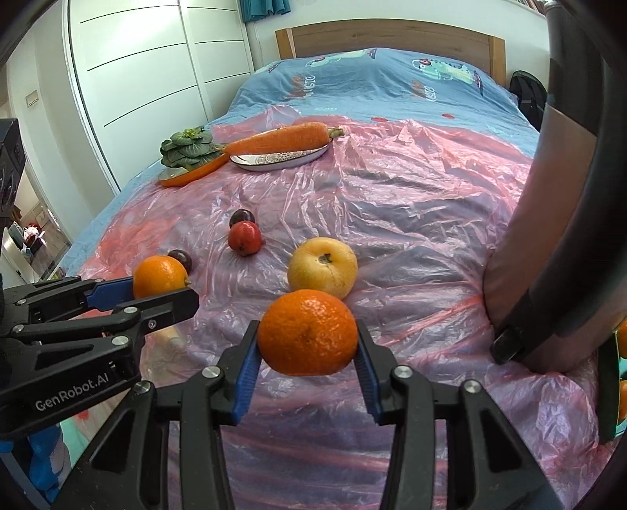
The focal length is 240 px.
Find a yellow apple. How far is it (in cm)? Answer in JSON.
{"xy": [323, 264], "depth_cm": 16.8}
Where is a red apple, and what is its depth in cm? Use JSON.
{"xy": [245, 234], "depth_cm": 21.8}
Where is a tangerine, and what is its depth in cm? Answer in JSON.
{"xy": [308, 332], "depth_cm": 8.9}
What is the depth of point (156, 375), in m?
0.15
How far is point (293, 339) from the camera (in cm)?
8.9
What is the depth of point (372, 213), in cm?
22.7
